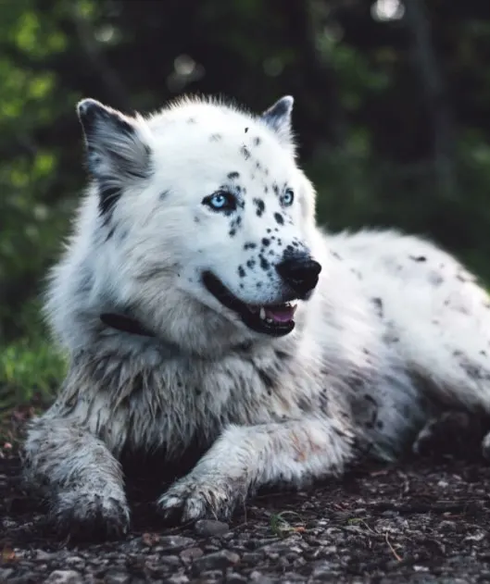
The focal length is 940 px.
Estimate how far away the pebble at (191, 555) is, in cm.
277.7
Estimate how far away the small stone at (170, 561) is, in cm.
273.4
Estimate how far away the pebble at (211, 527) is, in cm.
299.4
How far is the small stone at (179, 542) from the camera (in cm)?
287.3
